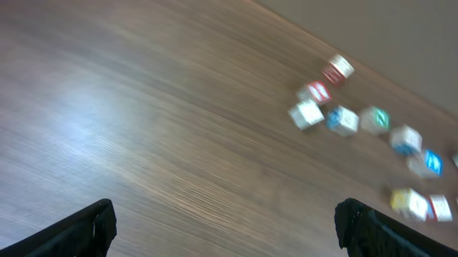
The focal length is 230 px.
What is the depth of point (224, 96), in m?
0.355
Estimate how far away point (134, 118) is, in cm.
31.1
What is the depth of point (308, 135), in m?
0.370
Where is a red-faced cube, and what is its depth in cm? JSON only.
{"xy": [338, 71], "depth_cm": 39.0}
